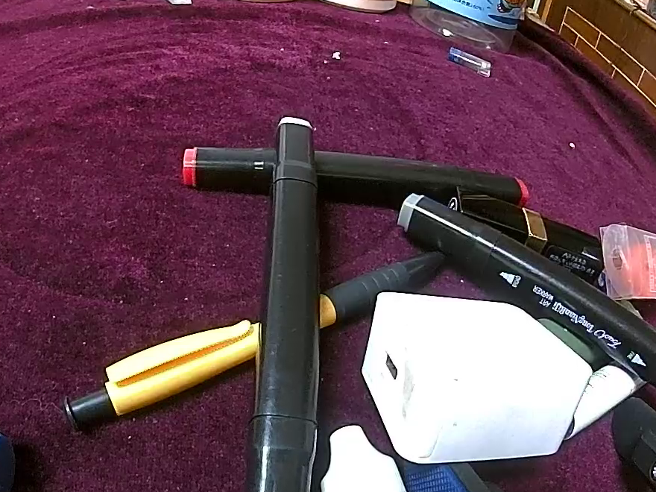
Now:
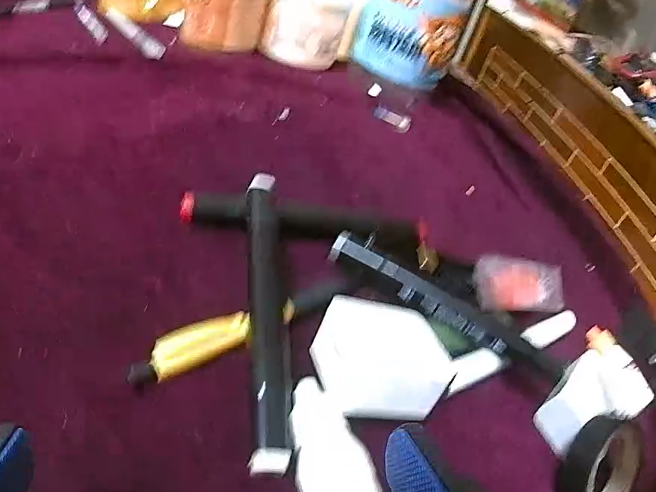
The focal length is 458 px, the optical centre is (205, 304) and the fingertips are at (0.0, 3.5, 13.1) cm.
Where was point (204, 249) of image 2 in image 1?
[214, 221]
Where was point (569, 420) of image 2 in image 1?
out of view
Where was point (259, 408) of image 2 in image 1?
[259, 480]
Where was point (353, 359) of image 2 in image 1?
[433, 379]
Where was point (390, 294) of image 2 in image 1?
[484, 281]
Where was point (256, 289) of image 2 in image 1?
[274, 277]
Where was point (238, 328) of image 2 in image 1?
[244, 337]
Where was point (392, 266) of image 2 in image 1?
[489, 235]
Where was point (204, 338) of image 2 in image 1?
[191, 353]
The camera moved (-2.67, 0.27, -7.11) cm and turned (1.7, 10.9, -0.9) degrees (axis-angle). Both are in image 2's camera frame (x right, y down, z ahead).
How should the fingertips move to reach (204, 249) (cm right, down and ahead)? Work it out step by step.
Match in image 1: (214, 221)
Lens distortion: small
Without the rotation = (214, 221) rotated by (-1.7, -10.9, 0.9) degrees = (127, 233)
Parallax in x = 127 − 204 = -77 px
Pixels from centre = 127 − 205 = -78 px
Depth = (focal length × move right − pixels from centre × move ahead) ÷ parallax = (458 × (-2.67) − (-78) × (-7.11)) ÷ (-77) = (-1222.86 − 554.58) ÷ (-77) = -1777.44 ÷ (-77) = 23.1 cm
Right of the camera = (x − centre x) × depth ÷ focal length = (204 − 205) × 23.1 ÷ 458 = -0.1 cm
Down from the camera = (y − centre y) × depth ÷ focal length = (249 − 304) × 23.1 ÷ 458 = -2.8 cm
From the fingertips = (right, down, depth) − fingertips = (-0.1, -2.8, 23.1) − (0.0, 3.5, 13.1) = (-0.1, -6.3, 10.0) cm
Between the fingers? no
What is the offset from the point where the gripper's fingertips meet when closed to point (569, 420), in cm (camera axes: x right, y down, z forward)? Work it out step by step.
Match in image 1: out of view, so can't triangulate
Depth by eye ≈ 17.5 cm
Right of the camera ≈ 18.7 cm
Down from the camera ≈ 5.9 cm
From the fingertips = (right, down, depth) − fingertips = (18.7, 5.9, 17.5) − (0.0, 3.5, 13.1) = (18.7, 2.4, 4.4) cm
Between the fingers? no
